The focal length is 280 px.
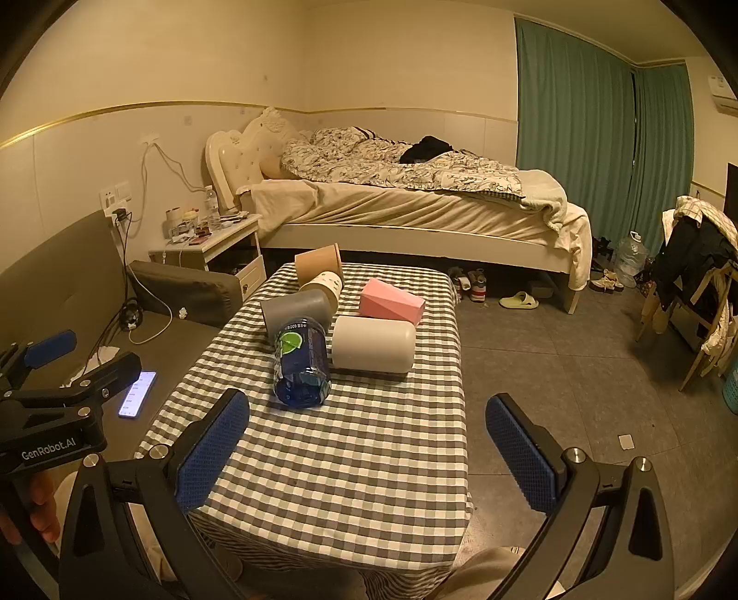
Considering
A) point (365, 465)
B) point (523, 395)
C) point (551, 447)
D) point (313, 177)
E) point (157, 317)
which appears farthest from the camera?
point (313, 177)

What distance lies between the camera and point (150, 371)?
617 mm

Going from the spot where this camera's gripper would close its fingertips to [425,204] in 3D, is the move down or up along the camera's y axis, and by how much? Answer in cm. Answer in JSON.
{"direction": "up", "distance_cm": 53.8}

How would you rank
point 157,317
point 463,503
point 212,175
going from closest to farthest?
point 463,503
point 157,317
point 212,175

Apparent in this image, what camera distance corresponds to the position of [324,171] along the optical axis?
4.837 feet

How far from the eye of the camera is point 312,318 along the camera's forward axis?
0.385 m

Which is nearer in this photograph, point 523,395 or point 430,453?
point 430,453

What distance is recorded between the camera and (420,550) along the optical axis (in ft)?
0.603

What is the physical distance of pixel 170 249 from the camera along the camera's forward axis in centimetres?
99.0

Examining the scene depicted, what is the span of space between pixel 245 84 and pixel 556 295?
252.2cm

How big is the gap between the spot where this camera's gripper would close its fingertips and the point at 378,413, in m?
0.214

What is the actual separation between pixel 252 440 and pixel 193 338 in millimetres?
614

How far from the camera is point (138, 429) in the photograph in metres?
0.460

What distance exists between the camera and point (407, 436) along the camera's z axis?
29.6cm

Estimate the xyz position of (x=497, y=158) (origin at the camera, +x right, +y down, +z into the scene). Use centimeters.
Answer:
(124.8, -146.4, 226.1)

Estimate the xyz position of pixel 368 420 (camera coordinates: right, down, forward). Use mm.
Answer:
(0, 129, 316)

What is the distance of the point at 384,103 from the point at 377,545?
295.3cm

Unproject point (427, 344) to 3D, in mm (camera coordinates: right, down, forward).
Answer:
(90, 53, 429)

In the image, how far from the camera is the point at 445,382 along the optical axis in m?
0.362

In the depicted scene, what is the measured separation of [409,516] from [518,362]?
3.475 feet

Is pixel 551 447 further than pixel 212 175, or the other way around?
pixel 212 175

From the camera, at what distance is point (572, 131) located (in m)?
1.893

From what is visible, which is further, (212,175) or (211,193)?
(212,175)

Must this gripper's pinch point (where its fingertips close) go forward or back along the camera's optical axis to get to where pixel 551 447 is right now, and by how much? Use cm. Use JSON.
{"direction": "back", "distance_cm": 6.0}

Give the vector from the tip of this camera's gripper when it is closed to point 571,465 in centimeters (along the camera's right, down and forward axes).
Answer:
(5.9, 1.0, -7.0)

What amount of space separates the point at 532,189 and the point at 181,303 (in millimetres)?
1611

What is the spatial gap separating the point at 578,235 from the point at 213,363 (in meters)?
1.575
